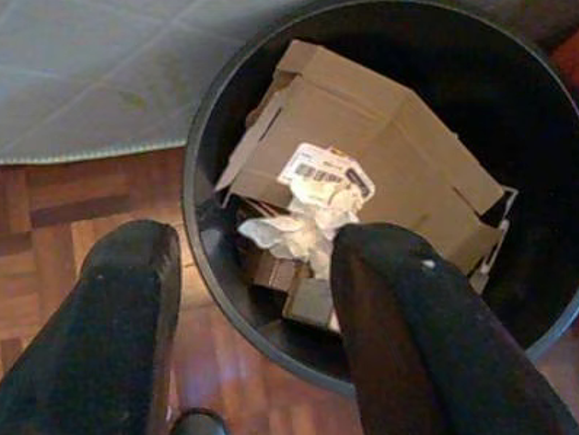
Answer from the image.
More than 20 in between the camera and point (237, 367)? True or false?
True.
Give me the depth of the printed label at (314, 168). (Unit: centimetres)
Approx. 54.4 cm.
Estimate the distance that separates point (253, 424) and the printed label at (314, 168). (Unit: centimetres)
Approx. 30.7 cm.
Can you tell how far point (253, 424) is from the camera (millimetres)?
Approx. 664 mm.
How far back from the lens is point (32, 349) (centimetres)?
Approx. 6.2 cm.
